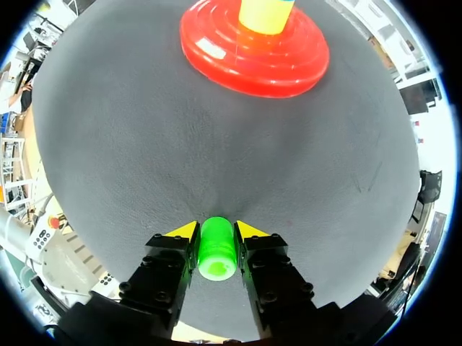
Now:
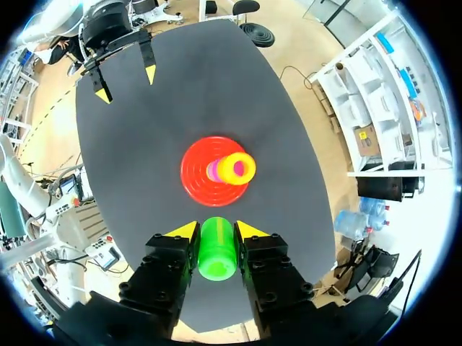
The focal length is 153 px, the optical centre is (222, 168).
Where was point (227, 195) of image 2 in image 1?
[303, 55]
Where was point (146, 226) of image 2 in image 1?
[135, 218]
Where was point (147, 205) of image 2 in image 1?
[120, 161]
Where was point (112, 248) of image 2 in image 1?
hidden
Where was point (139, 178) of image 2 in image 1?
[97, 112]
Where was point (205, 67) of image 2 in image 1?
out of view
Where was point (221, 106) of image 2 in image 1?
out of view
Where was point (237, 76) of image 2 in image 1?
out of view
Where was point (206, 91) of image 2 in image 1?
out of view
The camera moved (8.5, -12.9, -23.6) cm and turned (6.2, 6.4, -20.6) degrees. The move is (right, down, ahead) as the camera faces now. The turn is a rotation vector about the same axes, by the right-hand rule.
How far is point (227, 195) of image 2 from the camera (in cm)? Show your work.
In image 1: (303, 55)
Lens distortion: too large to triangulate
Depth by eye: about 35.7 cm
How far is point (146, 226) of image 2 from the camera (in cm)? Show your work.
In image 1: (135, 218)
Lens distortion: too large to triangulate
Depth by eye: about 35.4 cm
